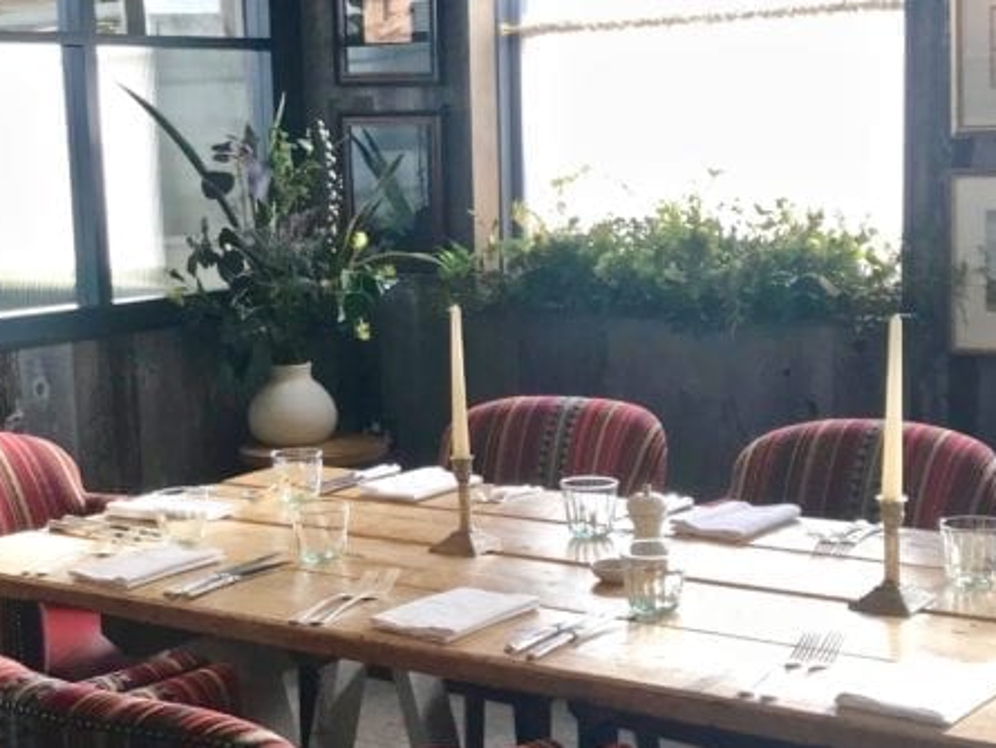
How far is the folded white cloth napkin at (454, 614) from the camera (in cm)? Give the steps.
Endpoints: (389, 632), (531, 595)
Actual size ≈ 21.7 cm
Size in the image = sqrt((531 - 389)^2 + (632 - 595)^2) = 147 px
Focal length ≈ 1860 px
Depth = focal length * actual size / size in the image = 1860 * 21.7 / 147 = 274.6 cm
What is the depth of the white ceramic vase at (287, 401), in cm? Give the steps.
Endpoints: (247, 416), (338, 416)
Actual size ≈ 27.3 cm
Size in the image = 338 - 247 = 91 px
Depth = focal length * actual size / size in the image = 1860 * 27.3 / 91 = 558.0 cm
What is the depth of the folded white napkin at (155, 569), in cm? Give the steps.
Endpoints: (76, 578), (218, 550)
Actual size ≈ 24.6 cm
Size in the image = sqrt((218 - 76)^2 + (578 - 550)^2) = 145 px
Depth = focal length * actual size / size in the image = 1860 * 24.6 / 145 = 315.6 cm
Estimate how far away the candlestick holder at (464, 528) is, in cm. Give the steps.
Endpoints: (472, 458), (451, 558)
Actual size ≈ 17.7 cm
Size in the image = sqrt((472 - 451)^2 + (558 - 458)^2) = 102 px
Depth = focal length * actual size / size in the image = 1860 * 17.7 / 102 = 322.8 cm
